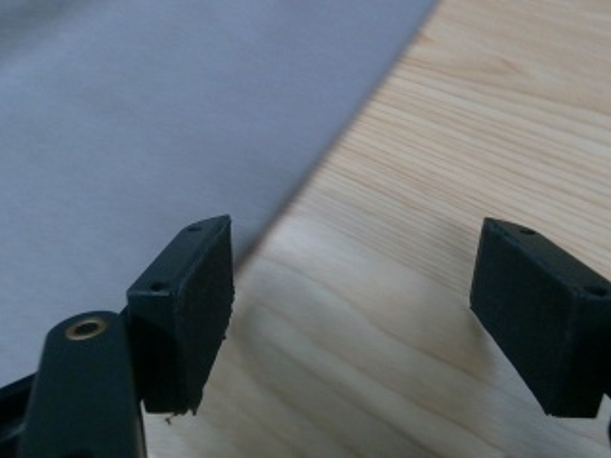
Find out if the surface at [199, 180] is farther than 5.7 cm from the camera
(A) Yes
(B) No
A
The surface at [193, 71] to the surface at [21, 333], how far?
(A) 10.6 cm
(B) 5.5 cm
A
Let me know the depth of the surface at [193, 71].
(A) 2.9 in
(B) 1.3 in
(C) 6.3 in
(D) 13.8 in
C
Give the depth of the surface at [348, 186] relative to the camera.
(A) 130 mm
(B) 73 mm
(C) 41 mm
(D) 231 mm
A
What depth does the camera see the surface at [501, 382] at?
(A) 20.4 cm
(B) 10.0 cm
B
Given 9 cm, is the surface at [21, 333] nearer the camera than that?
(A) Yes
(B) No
B
